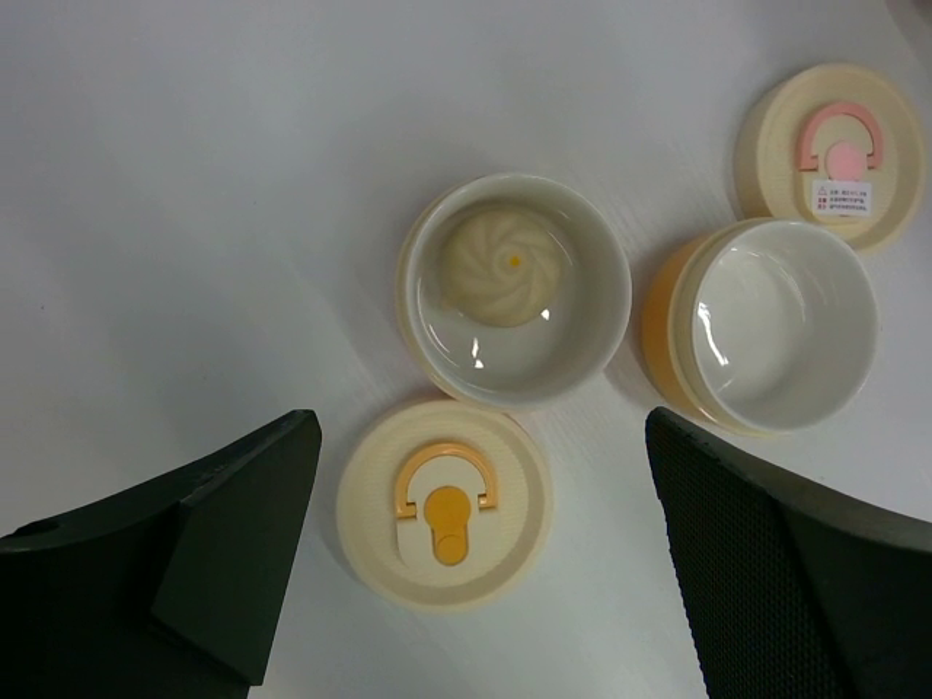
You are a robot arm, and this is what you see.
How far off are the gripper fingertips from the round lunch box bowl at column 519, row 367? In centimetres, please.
15.9 centimeters
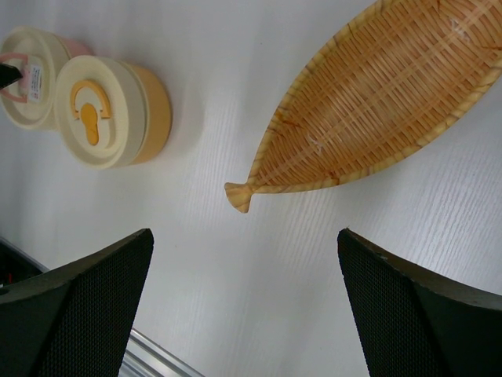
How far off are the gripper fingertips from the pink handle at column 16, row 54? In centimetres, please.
38.7 centimeters
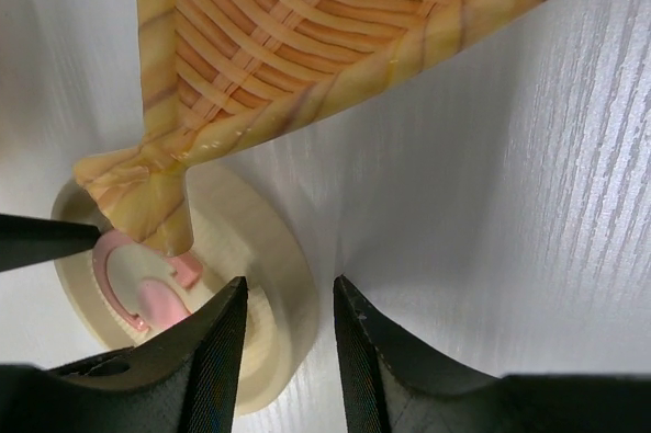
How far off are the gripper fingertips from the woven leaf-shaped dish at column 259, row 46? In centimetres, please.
8.2 centimeters
